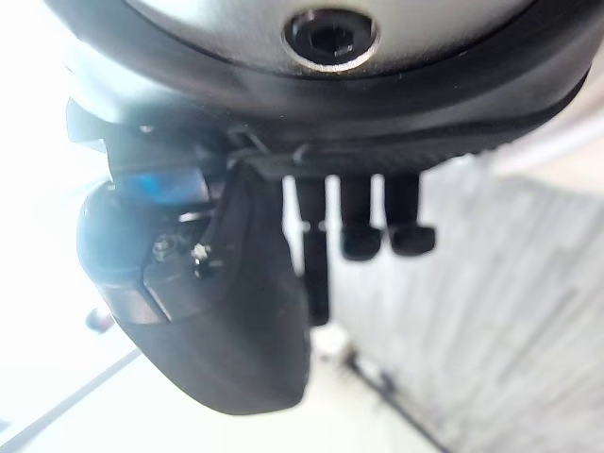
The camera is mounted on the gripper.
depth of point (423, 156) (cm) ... 6.6
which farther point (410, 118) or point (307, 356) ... point (307, 356)
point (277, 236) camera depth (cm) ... 7.0
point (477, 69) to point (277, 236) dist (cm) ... 5.2
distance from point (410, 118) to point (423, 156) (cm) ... 1.4
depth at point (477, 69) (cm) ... 5.1
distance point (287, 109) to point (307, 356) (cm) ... 6.3
